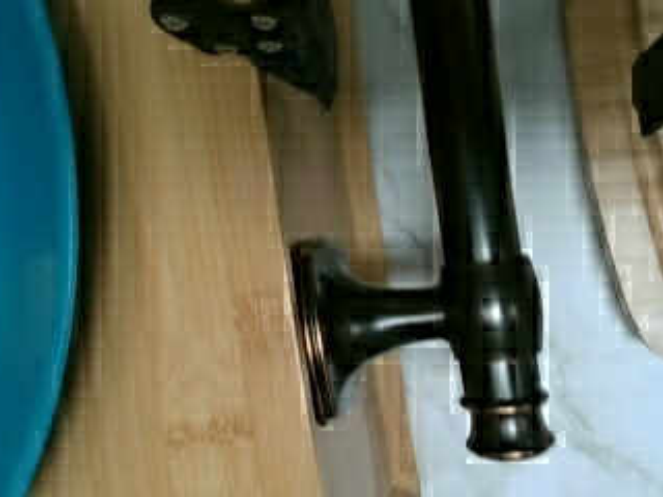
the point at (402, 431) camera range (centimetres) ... 25.9
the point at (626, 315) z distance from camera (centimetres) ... 24.6
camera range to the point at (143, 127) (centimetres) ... 15.1
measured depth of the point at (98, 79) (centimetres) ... 15.3
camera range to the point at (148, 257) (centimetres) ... 15.2
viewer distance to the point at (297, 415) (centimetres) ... 14.7
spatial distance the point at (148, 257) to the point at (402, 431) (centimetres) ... 14.8
